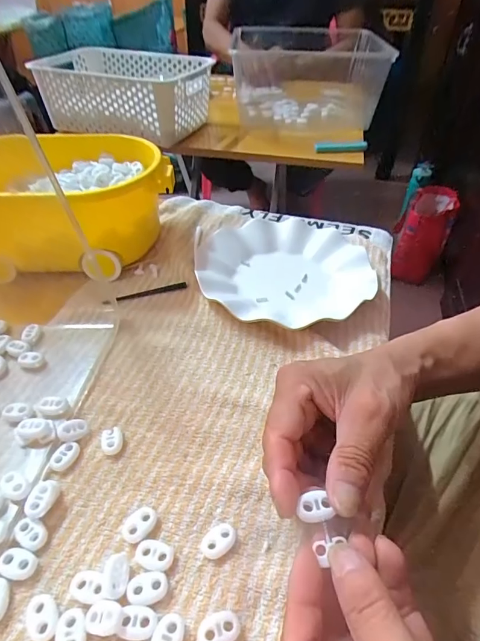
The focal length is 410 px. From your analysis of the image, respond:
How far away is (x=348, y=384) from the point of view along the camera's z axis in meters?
0.245

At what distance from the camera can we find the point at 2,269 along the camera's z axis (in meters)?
0.431

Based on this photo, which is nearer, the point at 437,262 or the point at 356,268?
the point at 356,268

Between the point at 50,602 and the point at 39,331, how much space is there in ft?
0.736

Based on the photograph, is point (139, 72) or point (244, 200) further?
point (244, 200)

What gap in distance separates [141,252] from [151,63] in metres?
0.564

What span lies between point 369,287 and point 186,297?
185 millimetres

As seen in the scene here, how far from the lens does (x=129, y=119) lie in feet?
2.363

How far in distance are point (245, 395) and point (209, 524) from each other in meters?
0.102

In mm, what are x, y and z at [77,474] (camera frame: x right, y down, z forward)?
(-113, 107, 284)

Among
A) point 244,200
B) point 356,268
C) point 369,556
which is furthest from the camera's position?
point 244,200

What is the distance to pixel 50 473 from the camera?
0.922 feet

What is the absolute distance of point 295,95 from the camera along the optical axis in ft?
3.995

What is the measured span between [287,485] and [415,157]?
76.88 inches

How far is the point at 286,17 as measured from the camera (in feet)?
5.292

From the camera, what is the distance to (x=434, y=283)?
130.3 cm

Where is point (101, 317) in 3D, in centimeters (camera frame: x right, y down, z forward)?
(-13.1, -0.3, 38.4)

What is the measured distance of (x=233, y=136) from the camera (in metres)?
0.807

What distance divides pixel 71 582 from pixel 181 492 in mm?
78

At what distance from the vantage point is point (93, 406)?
1.066ft

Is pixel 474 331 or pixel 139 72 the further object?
pixel 139 72

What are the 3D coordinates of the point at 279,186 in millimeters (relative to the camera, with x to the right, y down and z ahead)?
(158, -536, 1638)

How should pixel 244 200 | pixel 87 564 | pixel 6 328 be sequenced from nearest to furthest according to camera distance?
pixel 87 564, pixel 6 328, pixel 244 200
